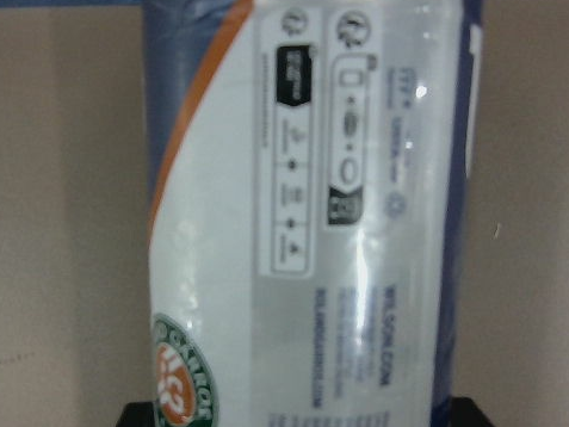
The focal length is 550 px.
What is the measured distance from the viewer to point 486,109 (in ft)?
0.535

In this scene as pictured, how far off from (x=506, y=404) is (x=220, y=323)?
11.6 cm

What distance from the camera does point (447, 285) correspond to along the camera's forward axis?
11.6cm

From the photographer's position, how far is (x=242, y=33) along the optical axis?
9.7cm

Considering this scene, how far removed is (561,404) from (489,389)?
23 mm

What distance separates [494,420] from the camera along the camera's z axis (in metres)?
0.180

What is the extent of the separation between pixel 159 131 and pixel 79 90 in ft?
0.226

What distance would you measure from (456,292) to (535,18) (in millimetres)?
88

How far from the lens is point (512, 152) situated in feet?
0.543

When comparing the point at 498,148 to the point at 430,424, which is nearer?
the point at 430,424

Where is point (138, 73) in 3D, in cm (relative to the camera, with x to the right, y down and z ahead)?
(-4.3, -4.2, 16.3)

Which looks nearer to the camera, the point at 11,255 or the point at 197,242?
the point at 197,242

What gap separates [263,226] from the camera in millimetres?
102

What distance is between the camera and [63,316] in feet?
0.576

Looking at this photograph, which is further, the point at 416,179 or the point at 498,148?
the point at 498,148

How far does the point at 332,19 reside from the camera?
96 millimetres

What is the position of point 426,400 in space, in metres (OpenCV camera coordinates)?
(0.029, 0.039, 0.115)

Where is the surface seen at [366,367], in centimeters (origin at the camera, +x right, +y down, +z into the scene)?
(1.6, 3.0, 10.7)

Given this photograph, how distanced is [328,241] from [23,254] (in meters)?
0.116

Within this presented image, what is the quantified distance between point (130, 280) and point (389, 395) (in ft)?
0.313

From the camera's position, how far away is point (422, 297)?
0.358 ft
